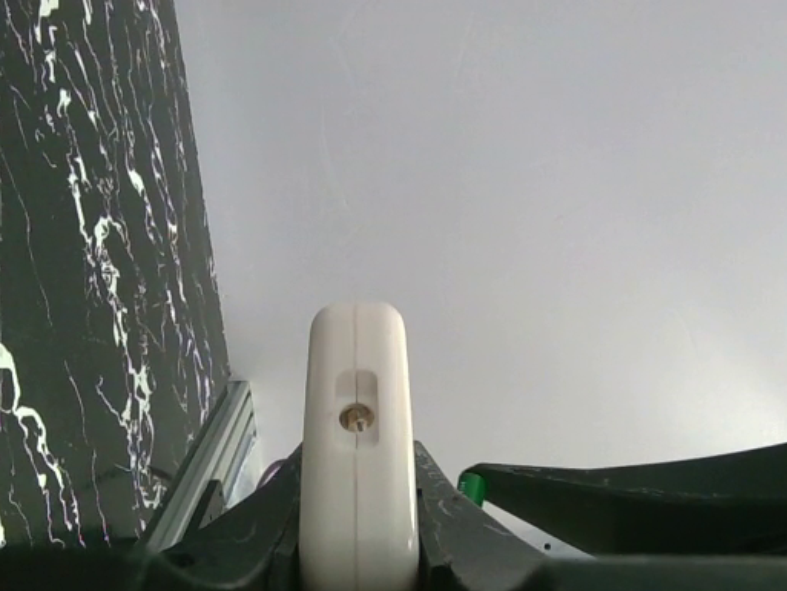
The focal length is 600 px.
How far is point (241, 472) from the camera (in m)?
0.73
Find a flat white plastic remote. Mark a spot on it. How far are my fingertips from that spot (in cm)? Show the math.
Where the fingertips would meet: at (361, 451), depth ~ 14.9 cm
Flat white plastic remote: at (359, 445), depth ~ 8.7 cm
Forward = object depth - fingertip depth = 8.7 - 14.9 = -6.2 cm
Right of the fingertips ~ 0.1 cm
Down from the fingertips ~ -0.9 cm
Total distance = sqrt(forward**2 + right**2 + down**2) = sqrt((-6.2)**2 + 0.1**2 + (-0.9)**2) = 6.3 cm
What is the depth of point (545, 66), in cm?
63.9
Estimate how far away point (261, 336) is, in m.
0.76
